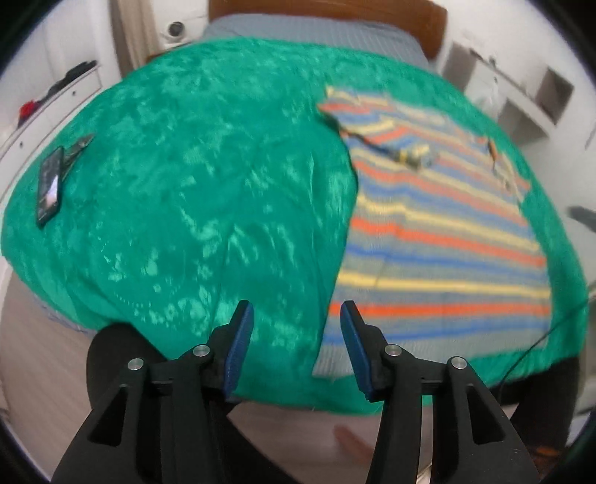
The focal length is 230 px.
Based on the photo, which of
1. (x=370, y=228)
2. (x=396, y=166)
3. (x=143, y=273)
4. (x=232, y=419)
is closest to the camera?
(x=232, y=419)

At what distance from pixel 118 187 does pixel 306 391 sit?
30.4 cm

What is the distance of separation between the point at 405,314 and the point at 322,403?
0.10 meters

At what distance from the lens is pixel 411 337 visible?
0.17m

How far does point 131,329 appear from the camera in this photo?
0.500 ft

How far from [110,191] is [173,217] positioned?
0.12m

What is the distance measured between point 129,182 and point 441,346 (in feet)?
1.27

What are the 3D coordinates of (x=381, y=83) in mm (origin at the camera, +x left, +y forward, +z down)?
(-231, 470, -436)

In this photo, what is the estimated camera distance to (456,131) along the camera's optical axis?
36.9 cm

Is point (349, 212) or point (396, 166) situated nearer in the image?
point (349, 212)

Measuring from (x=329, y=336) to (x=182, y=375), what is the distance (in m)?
0.13

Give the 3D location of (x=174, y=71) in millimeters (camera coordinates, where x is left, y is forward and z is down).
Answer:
(347, 440, -500)

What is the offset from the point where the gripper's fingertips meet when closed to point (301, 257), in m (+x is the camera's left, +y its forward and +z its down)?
(-0.005, 0.065, -0.025)

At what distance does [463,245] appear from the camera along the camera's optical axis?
0.21 meters

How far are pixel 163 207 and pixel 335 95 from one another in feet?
1.22

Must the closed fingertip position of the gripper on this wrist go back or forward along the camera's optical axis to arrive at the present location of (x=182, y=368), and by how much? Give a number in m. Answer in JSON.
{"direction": "back", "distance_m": 0.067}

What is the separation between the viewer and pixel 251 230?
0.669 ft

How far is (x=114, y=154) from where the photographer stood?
24.7cm

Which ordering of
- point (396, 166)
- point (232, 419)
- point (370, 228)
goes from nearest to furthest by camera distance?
point (232, 419) < point (370, 228) < point (396, 166)

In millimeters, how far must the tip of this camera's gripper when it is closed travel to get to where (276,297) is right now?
52

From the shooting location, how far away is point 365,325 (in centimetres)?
9.3

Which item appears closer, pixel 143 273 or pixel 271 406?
pixel 271 406

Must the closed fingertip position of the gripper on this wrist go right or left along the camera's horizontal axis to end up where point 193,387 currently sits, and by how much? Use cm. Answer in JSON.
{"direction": "left", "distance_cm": 3.2}

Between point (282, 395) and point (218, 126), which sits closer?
point (282, 395)

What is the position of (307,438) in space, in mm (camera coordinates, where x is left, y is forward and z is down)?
(-10, 138, 158)

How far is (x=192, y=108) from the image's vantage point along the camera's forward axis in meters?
0.31

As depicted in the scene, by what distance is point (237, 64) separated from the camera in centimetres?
46.4
